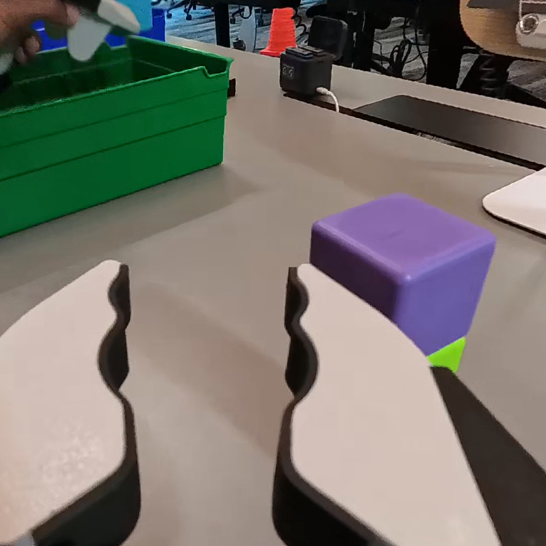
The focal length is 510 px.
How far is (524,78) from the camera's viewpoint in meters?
3.39

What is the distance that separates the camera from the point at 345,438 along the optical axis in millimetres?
79

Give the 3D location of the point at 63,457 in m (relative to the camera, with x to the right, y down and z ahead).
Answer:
(-0.031, 0.027, 0.070)

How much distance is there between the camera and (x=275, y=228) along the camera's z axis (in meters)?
0.42

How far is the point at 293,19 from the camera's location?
4.09 metres

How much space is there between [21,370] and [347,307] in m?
0.07

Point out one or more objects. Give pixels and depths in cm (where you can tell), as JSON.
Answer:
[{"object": "lime green cube", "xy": [448, 354]}, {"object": "purple cube", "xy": [407, 261], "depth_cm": 15.2}, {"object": "green bin", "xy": [77, 144], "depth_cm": 41.5}]

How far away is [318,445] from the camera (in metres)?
0.08

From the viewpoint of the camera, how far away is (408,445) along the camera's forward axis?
80 mm

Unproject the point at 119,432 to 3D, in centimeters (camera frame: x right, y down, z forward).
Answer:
(-2.4, 2.5, 7.5)

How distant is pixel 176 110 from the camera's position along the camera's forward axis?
46.6 centimetres

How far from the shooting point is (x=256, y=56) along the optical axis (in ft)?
3.25
